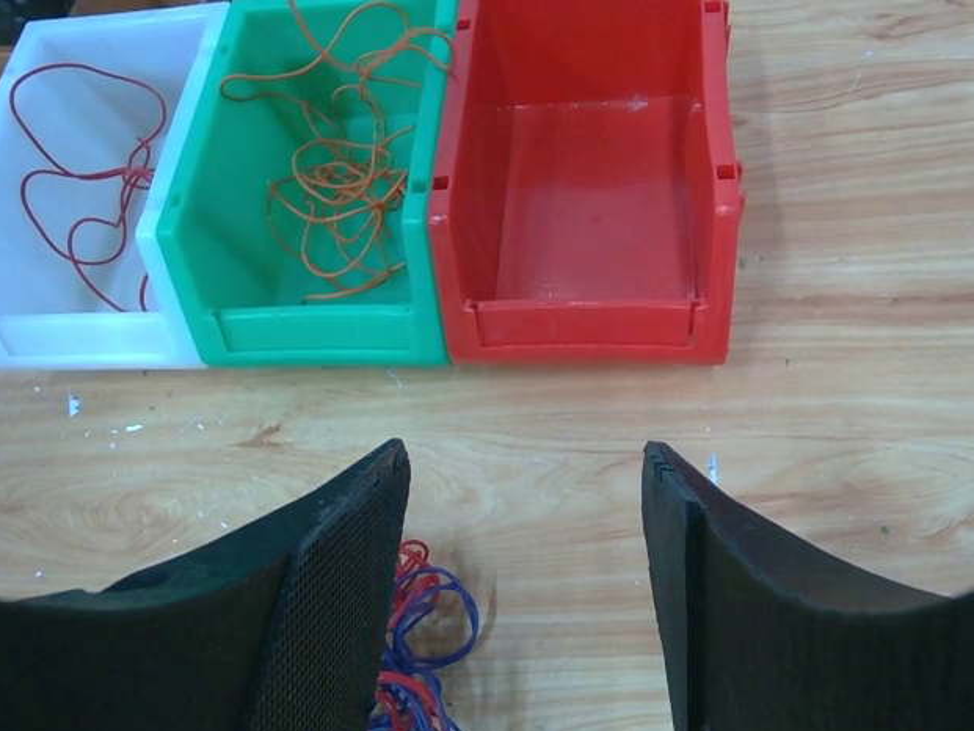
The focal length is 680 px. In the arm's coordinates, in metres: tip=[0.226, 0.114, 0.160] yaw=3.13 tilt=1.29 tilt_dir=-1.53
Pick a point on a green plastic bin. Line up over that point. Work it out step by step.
Green plastic bin: pixel (311, 333)
Spot straight below the gripper: (597, 563)
Error right in the picture: about -0.122 m
Error up in the picture: about 0.097 m
Picture right, in the arm's axes = (cos(yaw), sin(yaw)) = (cos(3.13), sin(3.13)) = (-1.000, 0.012)
Picture up, in the arm's axes = (-sin(yaw), cos(yaw)) = (-0.012, -1.000)
Move = error right * picture right + error up * picture up = -0.122 * (-1.000, 0.012) + 0.097 * (-0.012, -1.000) = (0.121, -0.098) m
Goal = tip + move = (0.226, 0.114) + (0.121, -0.098) = (0.347, 0.016) m
Distance to move = sqrt(0.121^2 + (-0.098)^2) = 0.156 m
Lined up to begin with (within 0.02 m)? 0.156 >= 0.02, so no
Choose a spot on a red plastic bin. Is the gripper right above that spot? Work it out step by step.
Red plastic bin: pixel (587, 330)
Spot straight below the gripper: (597, 563)
Error right in the picture: about 0.002 m
Error up in the picture: about 0.090 m
Picture right, in the arm's axes = (cos(yaw), sin(yaw)) = (cos(3.13), sin(3.13)) = (-1.000, 0.012)
Picture up, in the arm's axes = (-sin(yaw), cos(yaw)) = (-0.012, -1.000)
Move = error right * picture right + error up * picture up = 0.002 * (-1.000, 0.012) + 0.090 * (-0.012, -1.000) = (-0.003, -0.090) m
Goal = tip + move = (0.226, 0.114) + (-0.003, -0.090) = (0.223, 0.024) m
Distance to move = sqrt((-0.003)^2 + (-0.090)^2) = 0.090 m
Lined up (within 0.02 m)? 0.090 >= 0.02, so no
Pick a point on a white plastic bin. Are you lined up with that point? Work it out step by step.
White plastic bin: pixel (83, 336)
Spot straight below the gripper: (597, 563)
Error right in the picture: about -0.240 m
Error up in the picture: about 0.103 m
Picture right, in the arm's axes = (cos(yaw), sin(yaw)) = (cos(3.13), sin(3.13)) = (-1.000, 0.012)
Picture up, in the arm's axes = (-sin(yaw), cos(yaw)) = (-0.012, -1.000)
Move = error right * picture right + error up * picture up = -0.240 * (-1.000, 0.012) + 0.103 * (-0.012, -1.000) = (0.239, -0.106) m
Goal = tip + move = (0.226, 0.114) + (0.239, -0.106) = (0.465, 0.008) m
Distance to move = sqrt(0.239^2 + (-0.106)^2) = 0.261 m
Lined up (within 0.02 m)? 0.261 >= 0.02, so no
